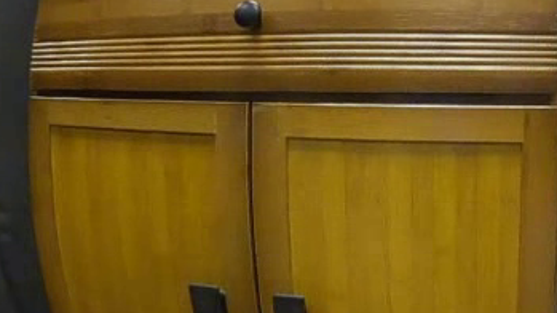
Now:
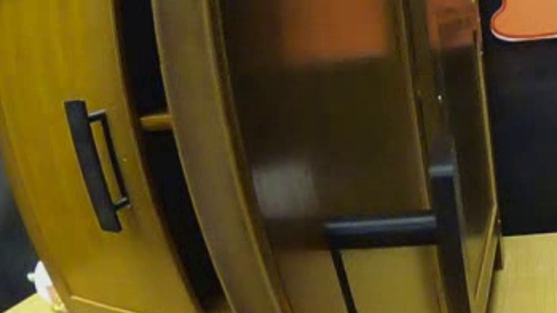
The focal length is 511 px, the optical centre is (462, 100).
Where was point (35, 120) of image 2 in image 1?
[113, 280]
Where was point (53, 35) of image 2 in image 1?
[155, 206]
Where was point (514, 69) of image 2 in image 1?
hidden
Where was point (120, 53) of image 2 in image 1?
[250, 249]
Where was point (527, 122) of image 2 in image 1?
hidden
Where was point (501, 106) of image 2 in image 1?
hidden
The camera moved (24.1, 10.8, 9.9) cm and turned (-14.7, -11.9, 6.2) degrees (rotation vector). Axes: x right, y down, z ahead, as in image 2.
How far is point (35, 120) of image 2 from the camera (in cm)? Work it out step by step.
Same point in image 1: (113, 280)
Lens distortion: too large to triangulate
Estimated depth ≈ 45.4 cm
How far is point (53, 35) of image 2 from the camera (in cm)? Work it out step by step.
Same point in image 1: (155, 206)
Lens distortion: too large to triangulate
Estimated depth ≈ 42.4 cm
